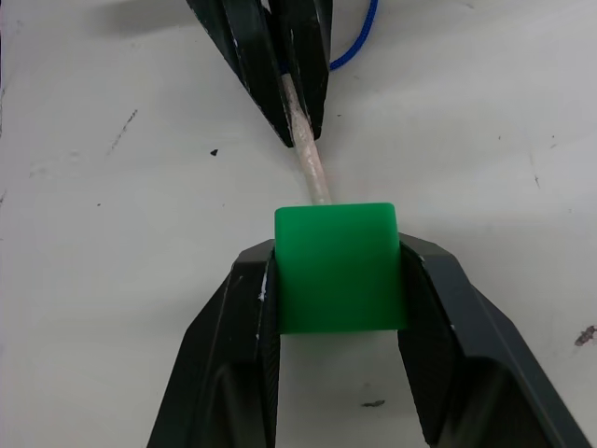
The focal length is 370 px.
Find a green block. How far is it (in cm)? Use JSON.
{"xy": [337, 251], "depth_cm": 8.0}
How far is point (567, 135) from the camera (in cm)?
11.2
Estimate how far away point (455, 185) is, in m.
0.108
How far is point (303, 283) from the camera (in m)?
0.079
